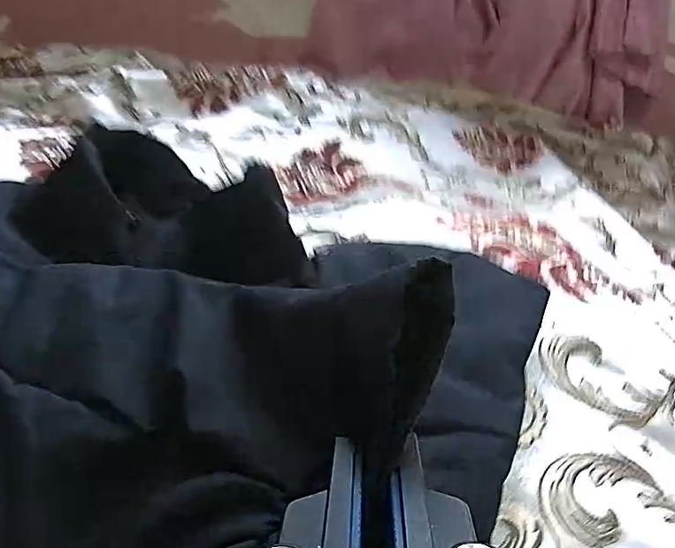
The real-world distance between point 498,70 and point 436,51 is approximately 12.2 cm.
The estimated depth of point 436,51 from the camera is 96.4 cm.
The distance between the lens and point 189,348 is 16.7 cm.
